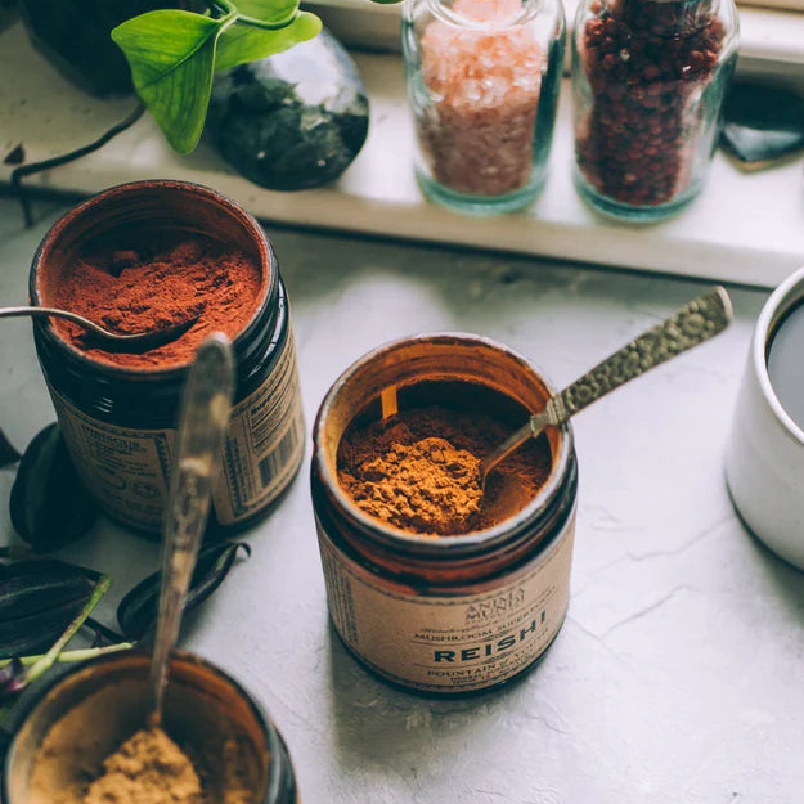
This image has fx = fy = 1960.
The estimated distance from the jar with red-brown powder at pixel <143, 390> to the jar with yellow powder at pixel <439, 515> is eight centimetres.
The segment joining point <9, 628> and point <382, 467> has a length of eleven centimetres.
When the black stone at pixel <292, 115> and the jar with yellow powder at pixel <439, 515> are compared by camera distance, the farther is the black stone.
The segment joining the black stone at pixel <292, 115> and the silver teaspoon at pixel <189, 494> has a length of eighteen centimetres.
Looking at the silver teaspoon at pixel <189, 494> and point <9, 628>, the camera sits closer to the silver teaspoon at pixel <189, 494>.
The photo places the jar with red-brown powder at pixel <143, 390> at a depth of forty-nine centimetres.
